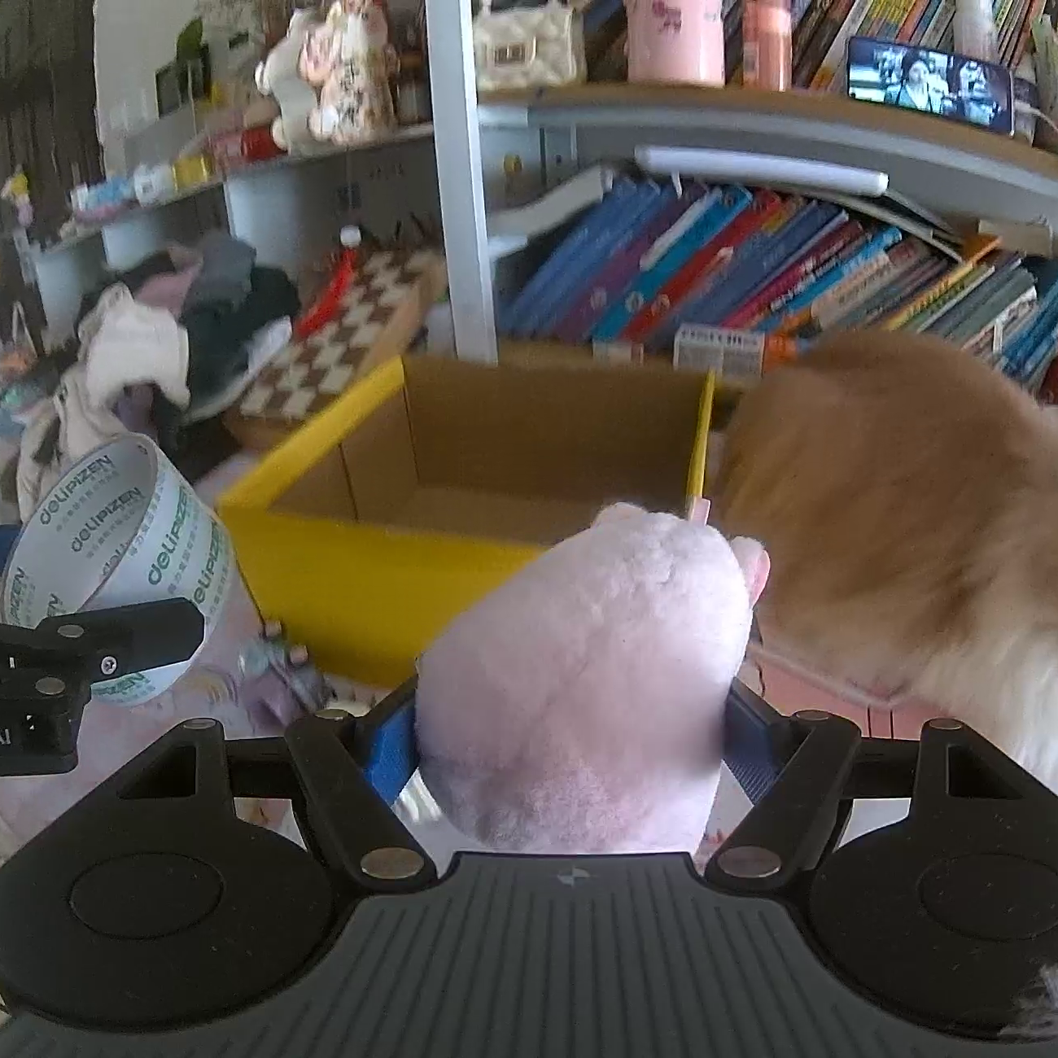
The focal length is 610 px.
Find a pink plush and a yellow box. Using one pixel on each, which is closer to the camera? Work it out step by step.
Pink plush: pixel (574, 699), depth ≈ 10.9 cm
Yellow box: pixel (438, 475), depth ≈ 49.1 cm
Compare the depths: 10.9 < 49.1
Answer: pink plush
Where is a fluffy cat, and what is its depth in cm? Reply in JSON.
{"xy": [1044, 582], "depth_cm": 23.7}
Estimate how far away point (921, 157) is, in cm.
44.1
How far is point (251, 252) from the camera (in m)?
0.641
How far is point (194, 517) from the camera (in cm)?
15.6
